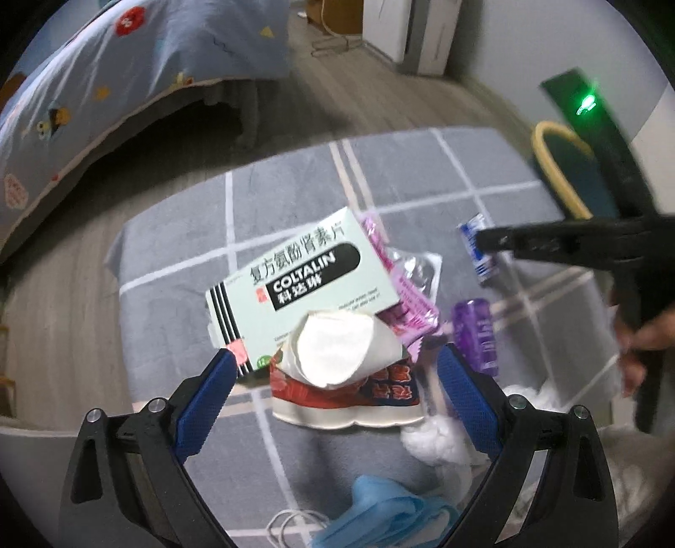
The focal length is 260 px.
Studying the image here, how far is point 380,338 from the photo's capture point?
0.120 metres

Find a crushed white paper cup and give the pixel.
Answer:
(333, 350)

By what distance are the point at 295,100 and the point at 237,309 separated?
2.483ft

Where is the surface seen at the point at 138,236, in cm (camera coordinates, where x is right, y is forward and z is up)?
(-21.8, 21.9, 4.6)

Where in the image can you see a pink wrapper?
(411, 295)

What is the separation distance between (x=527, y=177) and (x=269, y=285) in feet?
1.074

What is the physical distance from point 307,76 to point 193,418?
102.6 centimetres

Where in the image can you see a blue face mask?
(388, 518)

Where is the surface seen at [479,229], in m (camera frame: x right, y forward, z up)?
(0.120, 0.196, 0.042)

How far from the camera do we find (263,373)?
179 millimetres

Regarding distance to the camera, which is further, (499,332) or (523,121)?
(523,121)

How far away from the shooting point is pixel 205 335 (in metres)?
0.187

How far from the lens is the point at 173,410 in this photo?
6.4 cm

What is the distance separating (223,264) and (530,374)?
0.289 meters

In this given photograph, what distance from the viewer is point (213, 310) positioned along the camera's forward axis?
0.580 ft

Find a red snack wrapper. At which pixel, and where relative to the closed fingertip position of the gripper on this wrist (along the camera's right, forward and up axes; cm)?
(346, 396), offset (0.5, 1.1, -3.5)

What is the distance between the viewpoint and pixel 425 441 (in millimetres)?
140

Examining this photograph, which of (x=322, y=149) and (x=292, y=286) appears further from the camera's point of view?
(x=322, y=149)

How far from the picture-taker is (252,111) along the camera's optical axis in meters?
0.517

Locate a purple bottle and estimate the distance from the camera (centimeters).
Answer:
(474, 332), 16.1 centimeters

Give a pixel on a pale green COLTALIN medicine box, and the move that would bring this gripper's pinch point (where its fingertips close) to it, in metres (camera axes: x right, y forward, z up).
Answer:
[295, 278], offset (-0.027, 0.034, 0.035)

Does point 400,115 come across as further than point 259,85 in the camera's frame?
Yes

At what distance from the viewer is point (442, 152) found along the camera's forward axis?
25.8 cm
